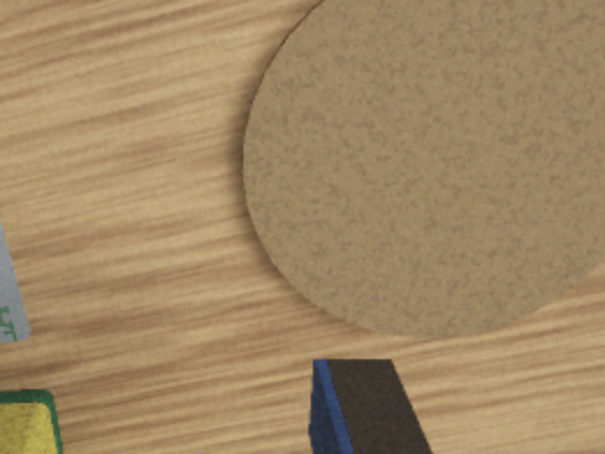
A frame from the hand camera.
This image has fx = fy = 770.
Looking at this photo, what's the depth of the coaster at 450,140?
0.201 meters
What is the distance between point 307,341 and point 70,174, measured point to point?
0.083 meters
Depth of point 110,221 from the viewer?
0.204 meters
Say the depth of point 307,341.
0.224 meters
